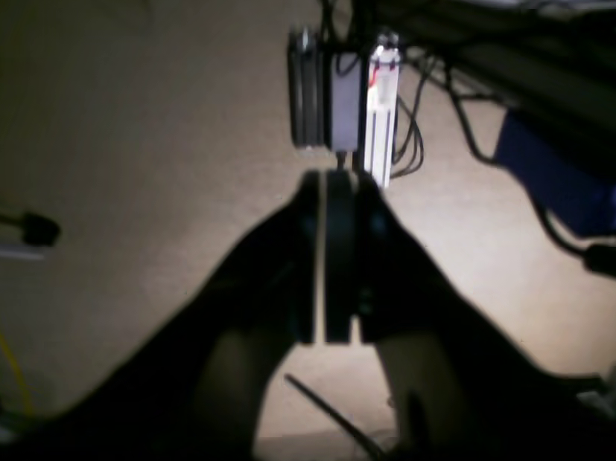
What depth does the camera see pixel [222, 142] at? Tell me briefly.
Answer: Seen from the camera, pixel [222, 142] lies at a depth of 35.0 in.
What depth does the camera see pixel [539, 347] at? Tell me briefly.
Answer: Seen from the camera, pixel [539, 347] lies at a depth of 54.6 in.
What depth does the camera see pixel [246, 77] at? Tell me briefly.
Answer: Seen from the camera, pixel [246, 77] lies at a depth of 32.2 in.
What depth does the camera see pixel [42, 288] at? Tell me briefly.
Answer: Seen from the camera, pixel [42, 288] lies at a depth of 41.9 in.
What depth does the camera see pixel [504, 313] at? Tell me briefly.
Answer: Seen from the camera, pixel [504, 313] lies at a depth of 50.1 in.
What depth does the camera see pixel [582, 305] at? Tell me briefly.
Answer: Seen from the camera, pixel [582, 305] lies at a depth of 50.6 in.
